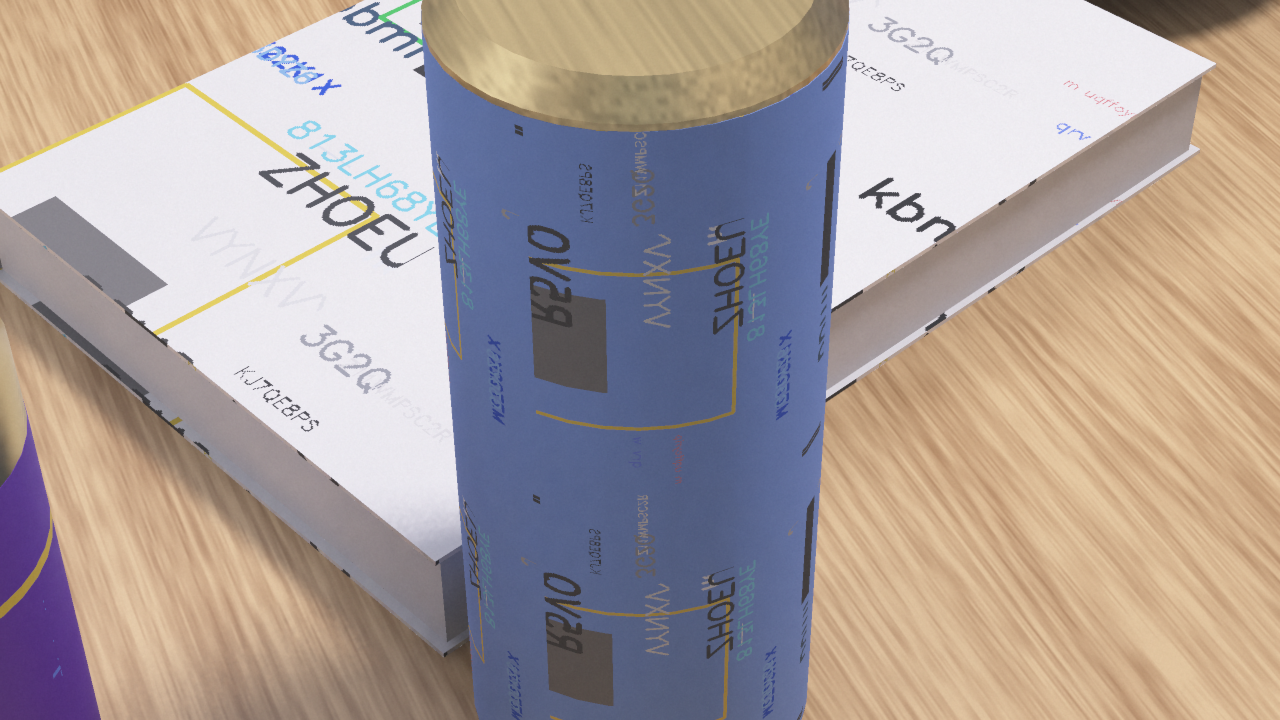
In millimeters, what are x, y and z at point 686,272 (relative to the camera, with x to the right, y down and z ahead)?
(6, -11, 275)

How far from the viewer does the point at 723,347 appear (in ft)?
0.936

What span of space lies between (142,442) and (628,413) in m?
0.153

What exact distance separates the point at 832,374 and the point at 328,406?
9.5 centimetres

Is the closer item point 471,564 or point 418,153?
point 471,564

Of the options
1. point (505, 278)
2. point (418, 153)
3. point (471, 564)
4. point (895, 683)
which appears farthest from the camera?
point (418, 153)

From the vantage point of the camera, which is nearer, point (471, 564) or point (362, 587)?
point (471, 564)

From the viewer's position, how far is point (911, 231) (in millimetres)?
423

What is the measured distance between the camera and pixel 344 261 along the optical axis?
16.42 inches

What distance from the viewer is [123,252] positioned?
419mm

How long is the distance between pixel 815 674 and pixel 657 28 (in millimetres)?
138

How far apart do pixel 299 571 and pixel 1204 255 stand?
0.192 meters

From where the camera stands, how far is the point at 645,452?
0.294m

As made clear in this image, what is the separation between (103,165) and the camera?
0.441 metres

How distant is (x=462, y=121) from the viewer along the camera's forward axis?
0.893 ft

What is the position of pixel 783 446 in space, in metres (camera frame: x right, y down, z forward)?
(0.019, 0.012, 0.305)

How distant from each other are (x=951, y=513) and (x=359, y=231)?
121 millimetres

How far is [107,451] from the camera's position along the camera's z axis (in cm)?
41.1

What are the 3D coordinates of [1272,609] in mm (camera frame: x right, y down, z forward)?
(106, 42, 380)

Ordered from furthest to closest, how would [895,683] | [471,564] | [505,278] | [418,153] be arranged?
1. [418,153]
2. [895,683]
3. [471,564]
4. [505,278]

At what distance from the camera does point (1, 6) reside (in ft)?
1.733

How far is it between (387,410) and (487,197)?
116 millimetres

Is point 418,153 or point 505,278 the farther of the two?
point 418,153
